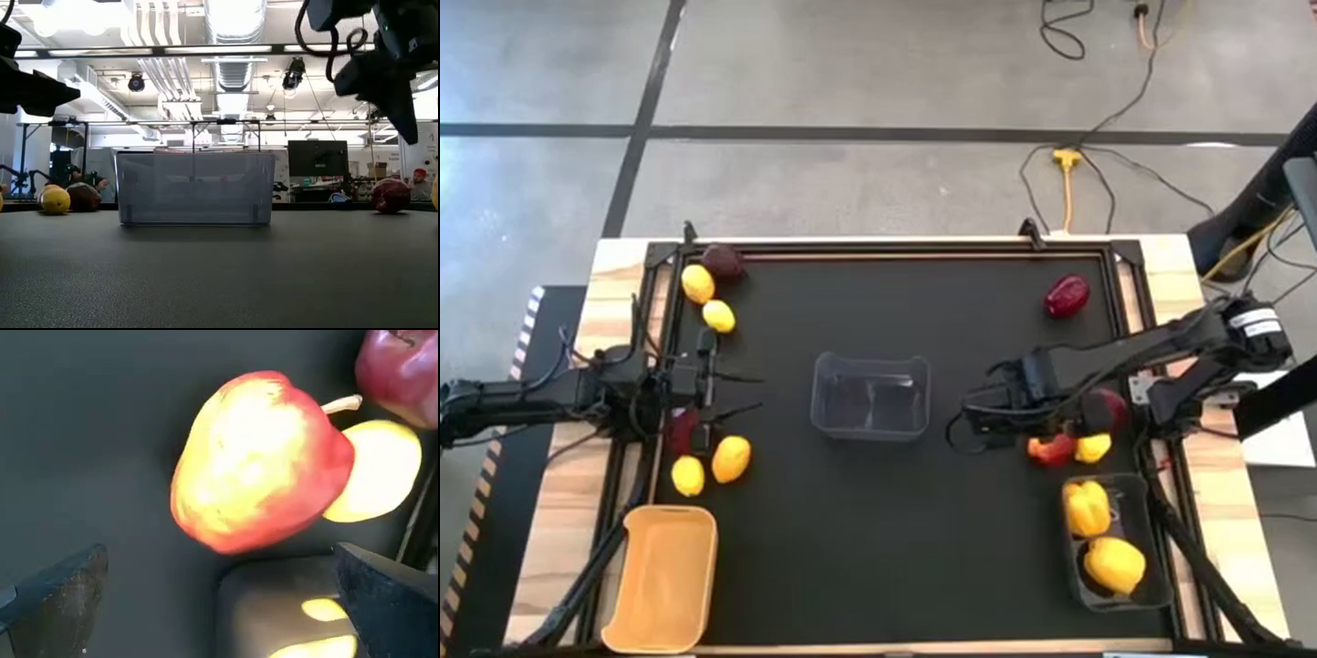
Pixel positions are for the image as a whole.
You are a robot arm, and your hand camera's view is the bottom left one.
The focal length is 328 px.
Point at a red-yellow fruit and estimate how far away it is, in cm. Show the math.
Location: (264, 462)
Endpoints: (200, 540), (311, 398)
Apparent span = sqrt((311 - 200)**2 + (540 - 398)**2) = 180 px
Actual span ~ 8.2 cm
Depth = focal length * actual span / apparent span = 328 * 8.2 / 180 = 14.9 cm
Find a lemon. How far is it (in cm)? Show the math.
Location: (379, 468)
Endpoints: (365, 519), (387, 420)
Apparent span = sqrt((387 - 365)**2 + (519 - 420)**2) = 101 px
Actual span ~ 6.1 cm
Depth = focal length * actual span / apparent span = 328 * 6.1 / 101 = 19.8 cm
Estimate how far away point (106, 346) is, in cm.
17.0
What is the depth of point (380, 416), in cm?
21.9
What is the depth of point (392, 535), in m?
0.27
